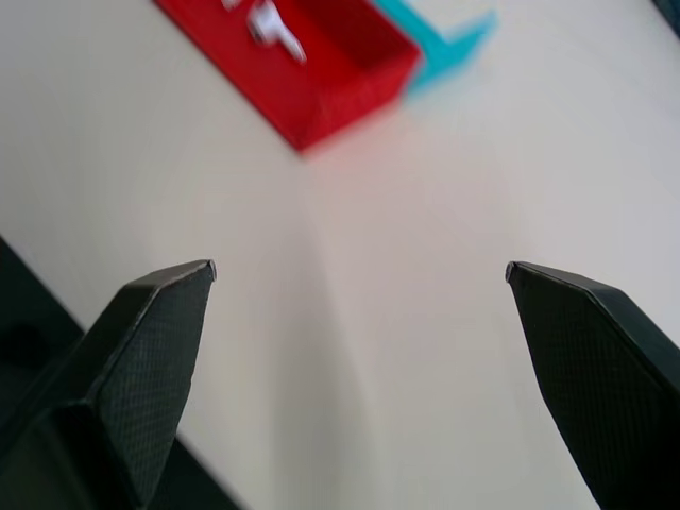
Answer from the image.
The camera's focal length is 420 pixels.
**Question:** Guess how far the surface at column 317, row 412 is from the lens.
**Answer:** 15.2 centimeters.

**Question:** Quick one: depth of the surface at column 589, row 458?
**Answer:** 6.8 centimeters.

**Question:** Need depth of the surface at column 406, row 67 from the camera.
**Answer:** 22.6 centimeters.

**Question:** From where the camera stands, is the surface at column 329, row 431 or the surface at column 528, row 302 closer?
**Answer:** The surface at column 528, row 302.

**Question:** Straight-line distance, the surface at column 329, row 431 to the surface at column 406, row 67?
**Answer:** 18.6 centimeters.

